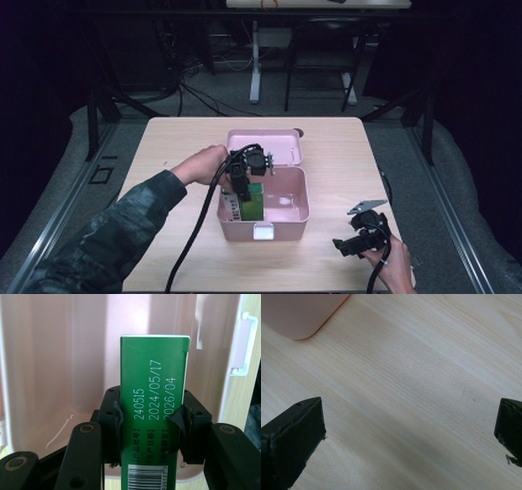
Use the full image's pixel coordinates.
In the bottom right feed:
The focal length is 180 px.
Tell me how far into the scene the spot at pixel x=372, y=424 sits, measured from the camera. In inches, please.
Roughly 6in from the viewpoint.

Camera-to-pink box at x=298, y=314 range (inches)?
The camera is 6in from the pink box at x=298, y=314.

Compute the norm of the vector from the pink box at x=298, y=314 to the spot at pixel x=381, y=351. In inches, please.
That's roughly 3in.

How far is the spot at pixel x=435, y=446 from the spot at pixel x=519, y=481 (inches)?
approx 3in

